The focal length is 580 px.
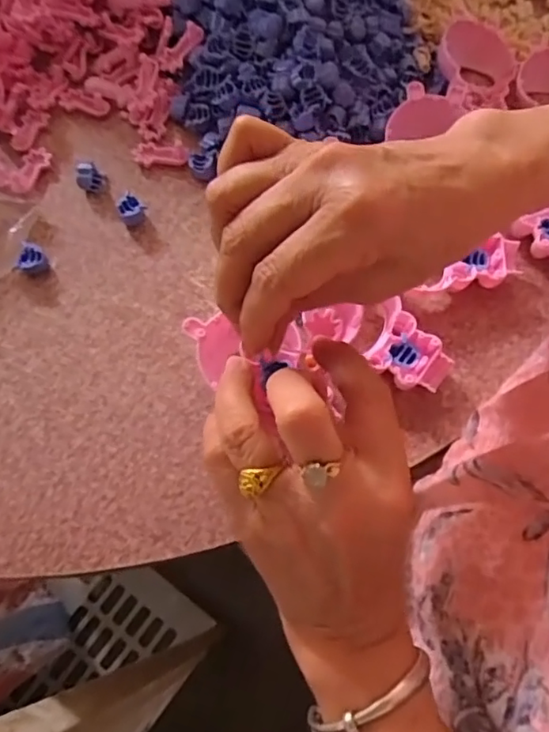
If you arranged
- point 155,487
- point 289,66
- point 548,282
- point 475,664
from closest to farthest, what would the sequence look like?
1. point 475,664
2. point 155,487
3. point 548,282
4. point 289,66

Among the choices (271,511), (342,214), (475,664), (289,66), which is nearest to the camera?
(342,214)

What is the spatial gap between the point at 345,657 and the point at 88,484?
0.572 ft

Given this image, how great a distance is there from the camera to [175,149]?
42.1cm

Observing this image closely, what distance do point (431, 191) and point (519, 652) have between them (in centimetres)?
19.9

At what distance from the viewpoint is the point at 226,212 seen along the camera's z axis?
0.232m

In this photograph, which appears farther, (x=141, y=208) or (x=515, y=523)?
(x=141, y=208)

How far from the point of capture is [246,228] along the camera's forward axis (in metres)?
0.223

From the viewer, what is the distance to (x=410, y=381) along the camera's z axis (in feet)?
1.100

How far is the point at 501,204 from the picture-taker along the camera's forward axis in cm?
24.1

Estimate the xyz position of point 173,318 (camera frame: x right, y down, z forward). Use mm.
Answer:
(-65, -31, 377)

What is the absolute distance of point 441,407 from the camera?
0.352 meters

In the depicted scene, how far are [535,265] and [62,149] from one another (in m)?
0.349

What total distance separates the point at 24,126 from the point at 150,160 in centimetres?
10.1

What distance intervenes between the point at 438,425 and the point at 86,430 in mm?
211

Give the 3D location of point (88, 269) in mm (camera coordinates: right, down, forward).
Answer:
(-127, -65, 395)

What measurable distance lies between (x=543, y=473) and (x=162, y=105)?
0.365 m

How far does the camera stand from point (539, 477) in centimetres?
26.5

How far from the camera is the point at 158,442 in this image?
0.347 metres

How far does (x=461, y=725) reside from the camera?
0.289 metres

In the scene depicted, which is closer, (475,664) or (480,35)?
(475,664)

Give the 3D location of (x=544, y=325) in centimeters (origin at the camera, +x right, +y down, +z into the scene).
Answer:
(17.3, -2.6, 37.2)
